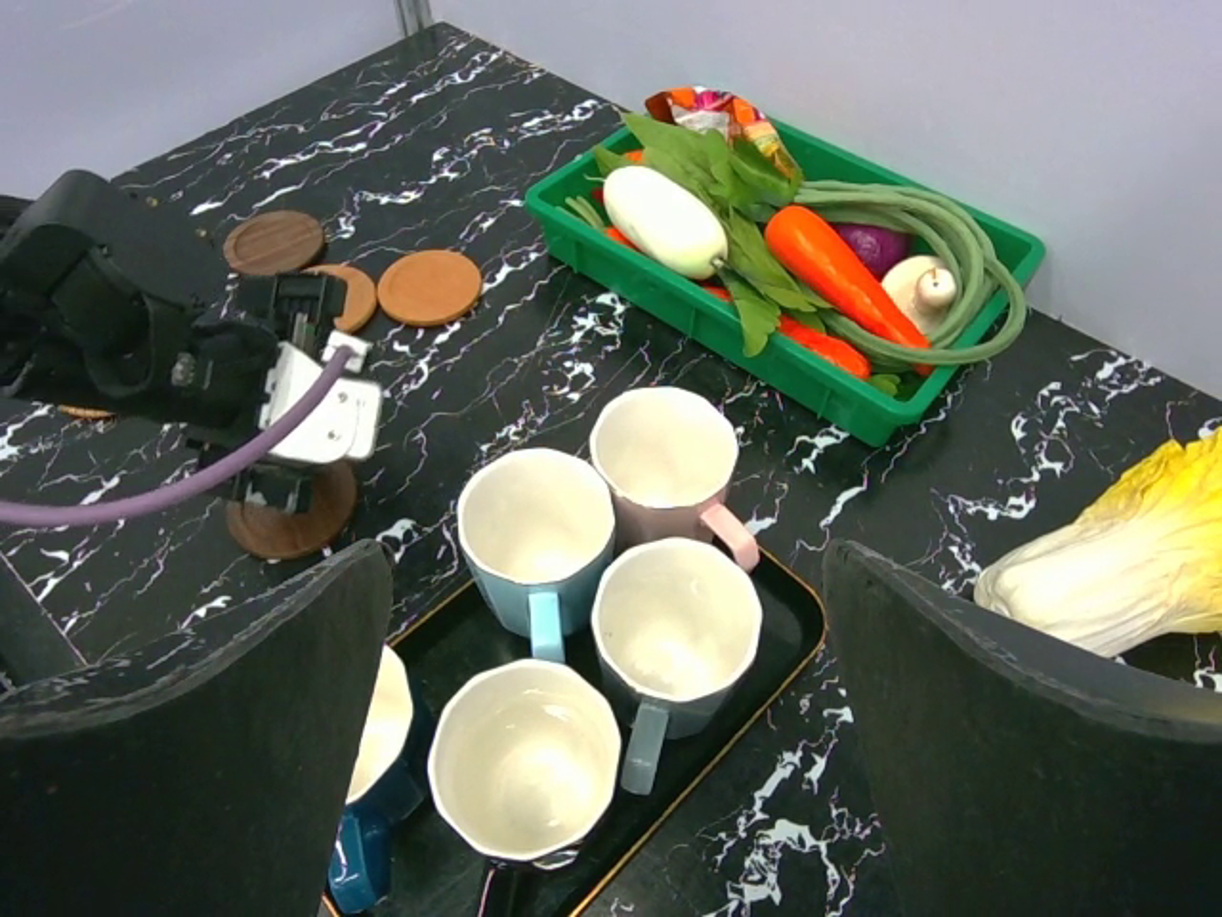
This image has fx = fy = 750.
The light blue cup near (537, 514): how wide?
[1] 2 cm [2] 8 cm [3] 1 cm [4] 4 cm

2

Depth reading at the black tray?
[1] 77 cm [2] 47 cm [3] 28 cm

2

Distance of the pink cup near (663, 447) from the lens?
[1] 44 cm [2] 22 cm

1

